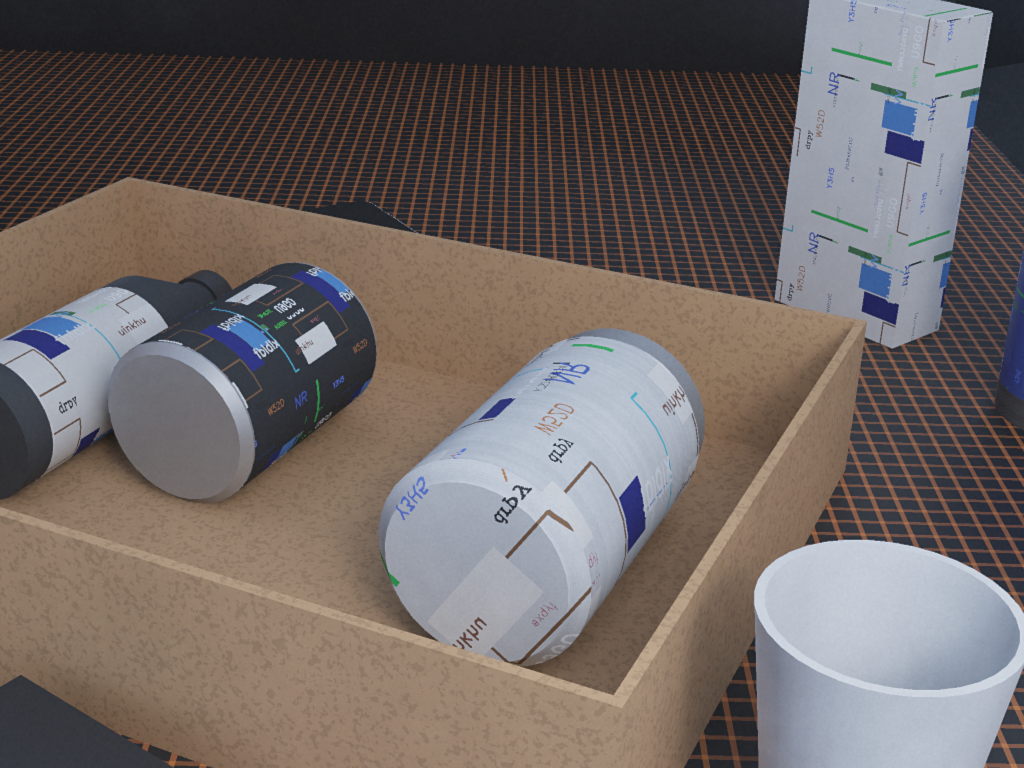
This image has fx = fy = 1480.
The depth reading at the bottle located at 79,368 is 0.638 metres.
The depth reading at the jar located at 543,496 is 0.498 metres.
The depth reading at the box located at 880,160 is 0.779 metres.
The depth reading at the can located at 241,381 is 0.603 metres.
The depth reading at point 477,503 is 0.504 metres.
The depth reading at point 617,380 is 0.570 metres.
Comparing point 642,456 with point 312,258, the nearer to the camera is point 642,456.
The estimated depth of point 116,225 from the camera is 0.790 metres.
